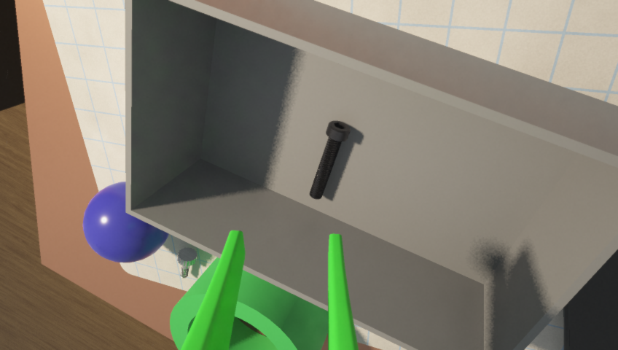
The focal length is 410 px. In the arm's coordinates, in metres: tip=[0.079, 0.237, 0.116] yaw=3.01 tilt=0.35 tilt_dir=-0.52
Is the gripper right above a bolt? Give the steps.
Bolt: pixel (329, 156)
Going straight down, the gripper lands at: (357, 136)
Offset right in the image ≈ -0.013 m
Offset up in the image ≈ -0.010 m
Image right, in the arm's axes = (cos(yaw), sin(yaw)) = (cos(3.01), sin(3.01)) = (-0.991, 0.131)
Image up, in the arm's axes = (-sin(yaw), cos(yaw)) = (-0.131, -0.991)
Move = offset right × image right + offset up × image up = -0.013 × (-0.991, 0.131) + (-0.010) × (-0.131, -0.991) = (0.014, 0.008) m
New position = tip + move = (0.079, 0.237) + (0.014, 0.008) = (0.093, 0.245) m
Distance to move = √(0.014² + 0.008²) = 0.016 m
Lined up (within 0.02 m)? 0.016 < 0.02, so yes
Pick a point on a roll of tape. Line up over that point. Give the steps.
Roll of tape: pixel (260, 310)
Going straight down, the gripper lands at: (357, 136)
Offset right in the image ≈ -0.041 m
Offset up in the image ≈ -0.106 m
Image right, in the arm's axes = (cos(yaw), sin(yaw)) = (cos(3.01), sin(3.01)) = (-0.991, 0.131)
Image up, in the arm's axes = (-sin(yaw), cos(yaw)) = (-0.131, -0.991)
Move = offset right × image right + offset up × image up = -0.041 × (-0.991, 0.131) + (-0.106) × (-0.131, -0.991) = (0.055, 0.100) m
New position = tip + move = (0.079, 0.237) + (0.055, 0.100) = (0.134, 0.337) m
Distance to move = √(0.055² + 0.100²) = 0.114 m
Lined up before moving (within 0.02 m)? 0.114 ≥ 0.02, so no
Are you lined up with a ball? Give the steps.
Ball: pixel (119, 228)
Going straight down, the gripper lands at: (357, 136)
Offset right in the image ≈ -0.138 m
Offset up in the image ≈ -0.068 m
Image right, in the arm's axes = (cos(yaw), sin(yaw)) = (cos(3.01), sin(3.01)) = (-0.991, 0.131)
Image up, in the arm's axes = (-sin(yaw), cos(yaw)) = (-0.131, -0.991)
Move = offset right × image right + offset up × image up = -0.138 × (-0.991, 0.131) + (-0.068) × (-0.131, -0.991) = (0.146, 0.049) m
New position = tip + move = (0.079, 0.237) + (0.146, 0.049) = (0.225, 0.286) m
Distance to move = √(0.146² + 0.049²) = 0.154 m
Lined up (within 0.02 m)? 0.154 ≥ 0.02, so no
